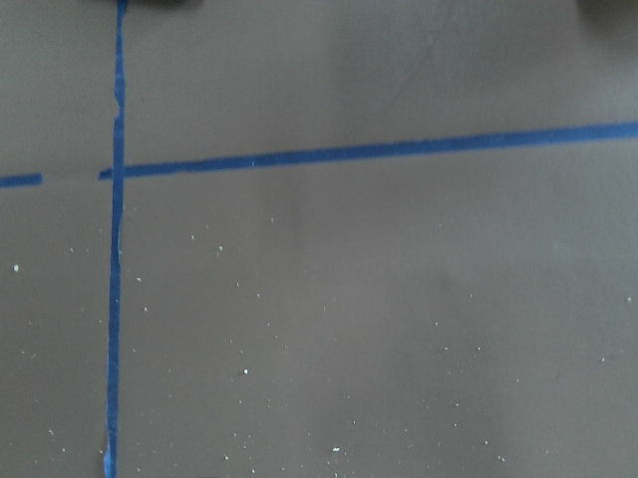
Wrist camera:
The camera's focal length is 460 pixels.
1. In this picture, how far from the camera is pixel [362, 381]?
307 millimeters.
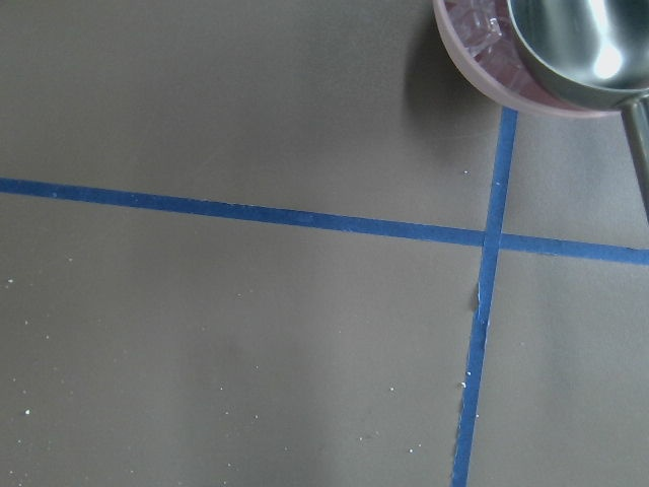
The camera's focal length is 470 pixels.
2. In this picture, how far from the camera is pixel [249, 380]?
311 millimeters.
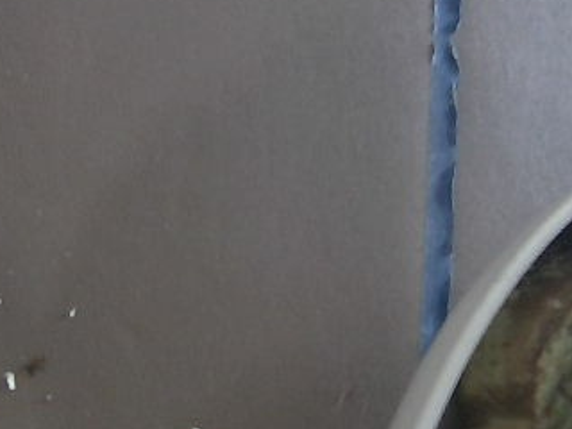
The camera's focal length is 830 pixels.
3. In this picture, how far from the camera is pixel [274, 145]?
216 millimeters.
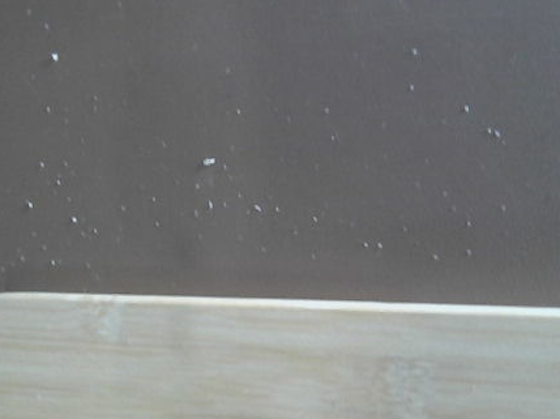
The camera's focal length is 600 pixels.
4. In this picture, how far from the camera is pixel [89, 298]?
234 millimeters.
